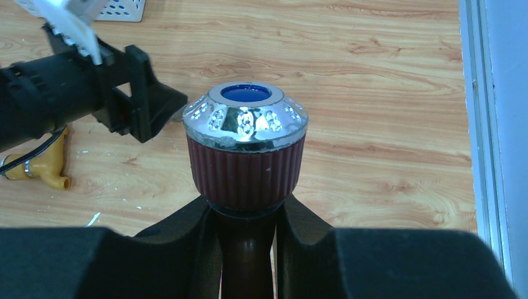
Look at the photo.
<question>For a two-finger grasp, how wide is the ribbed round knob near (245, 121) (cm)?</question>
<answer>Around 3.4 centimetres.</answer>
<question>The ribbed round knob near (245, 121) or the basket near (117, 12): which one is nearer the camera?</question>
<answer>The ribbed round knob.</answer>
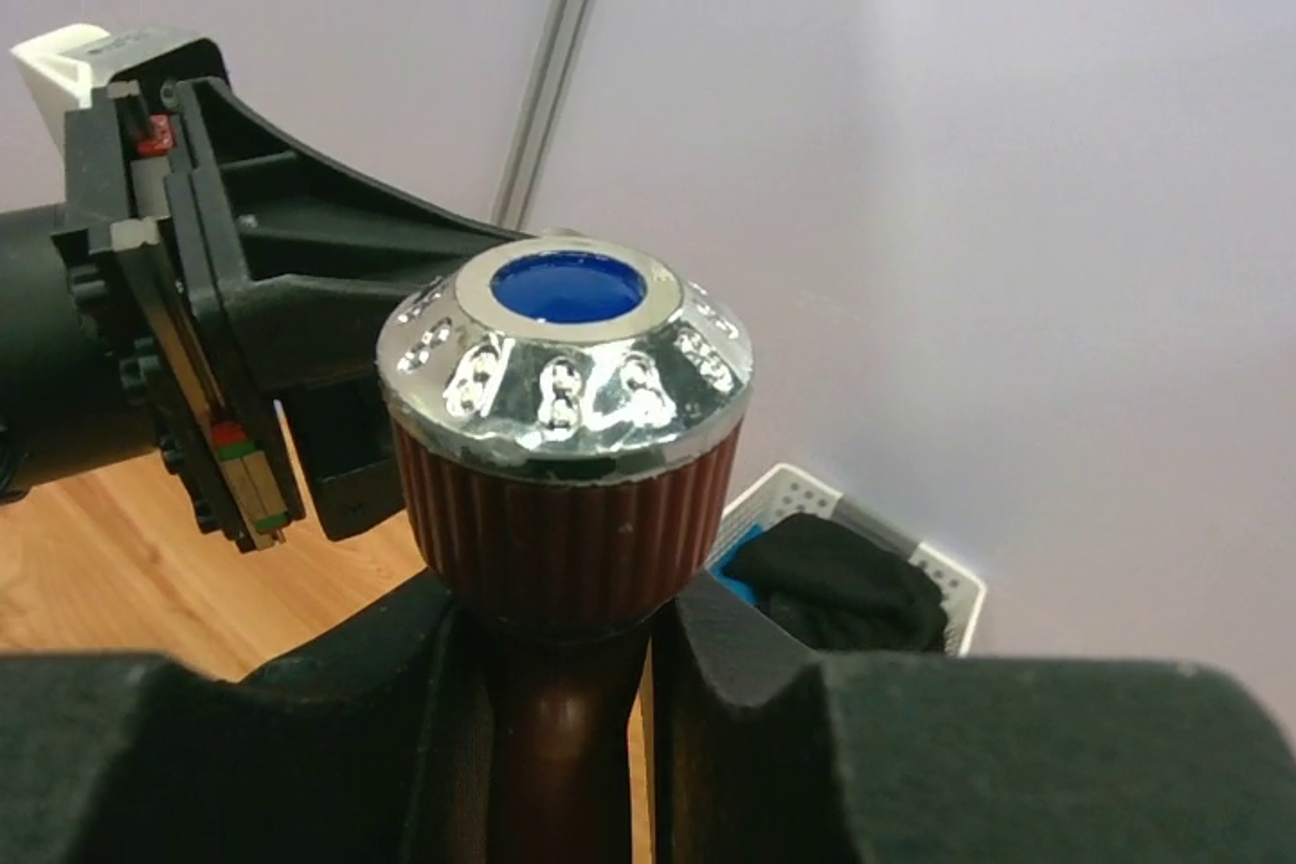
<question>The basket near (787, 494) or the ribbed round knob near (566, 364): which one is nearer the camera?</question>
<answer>The ribbed round knob.</answer>
